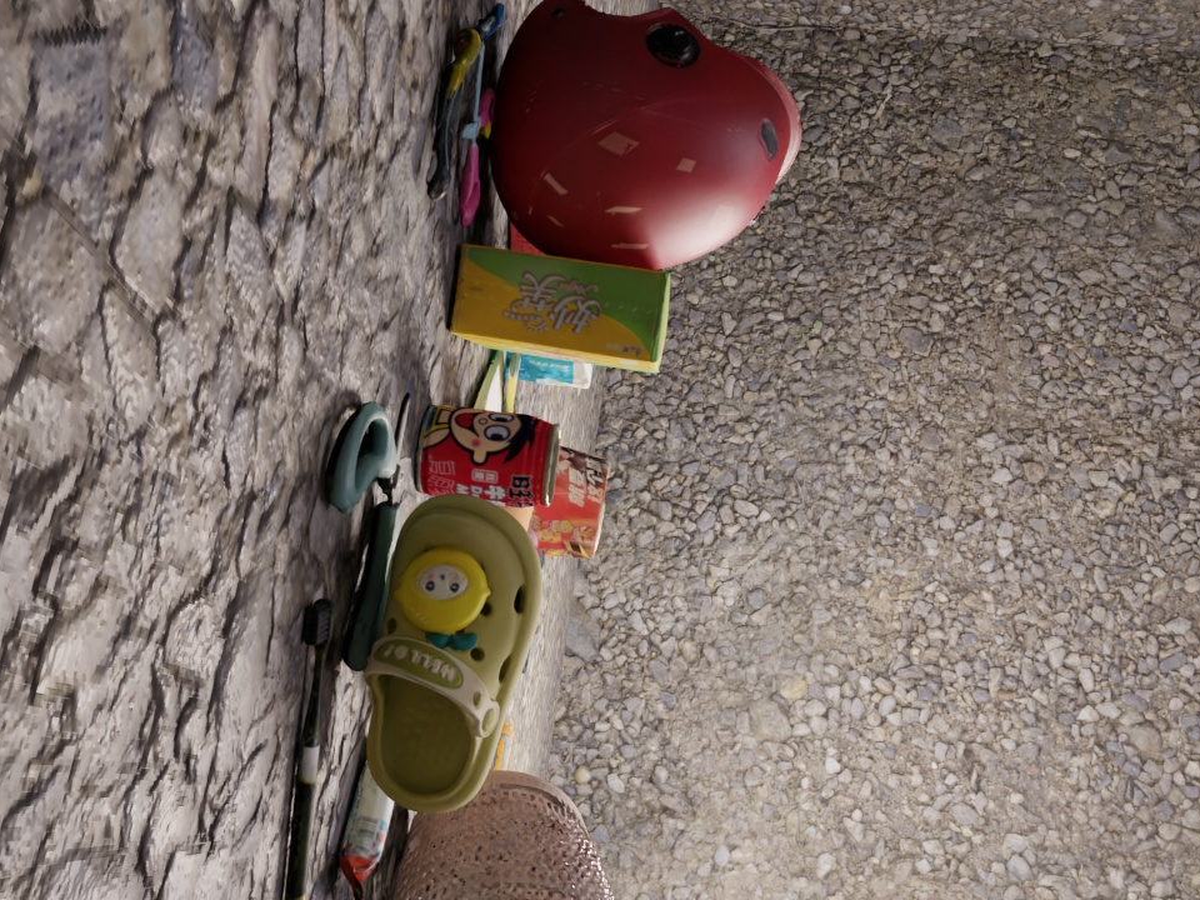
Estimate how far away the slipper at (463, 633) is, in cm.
64.9
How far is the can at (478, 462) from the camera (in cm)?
81.4
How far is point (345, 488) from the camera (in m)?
0.649
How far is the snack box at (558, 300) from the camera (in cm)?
92.8
